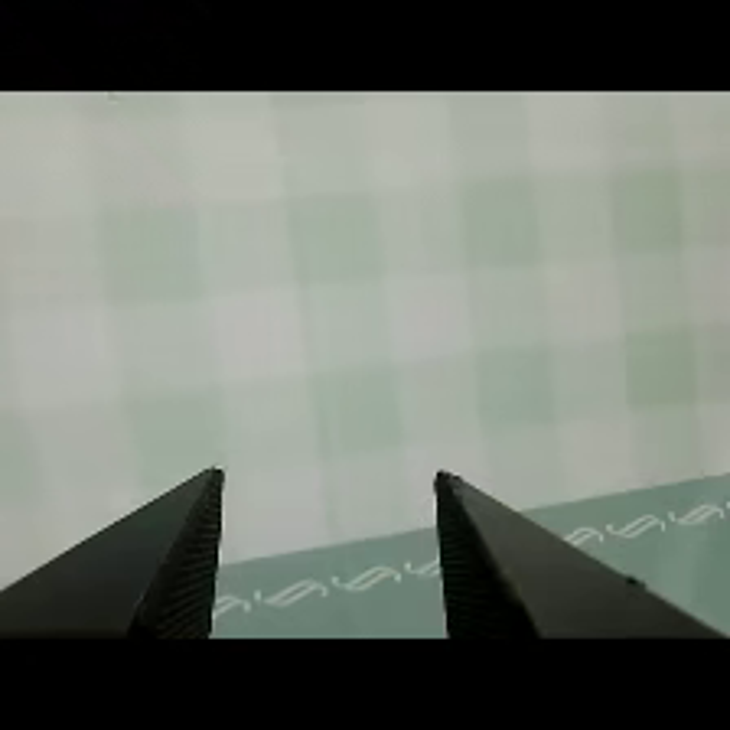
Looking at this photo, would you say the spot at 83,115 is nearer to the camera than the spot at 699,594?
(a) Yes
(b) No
(a)
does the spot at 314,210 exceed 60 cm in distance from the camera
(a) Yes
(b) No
(b)
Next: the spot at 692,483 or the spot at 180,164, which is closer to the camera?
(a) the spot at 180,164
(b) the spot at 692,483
(a)
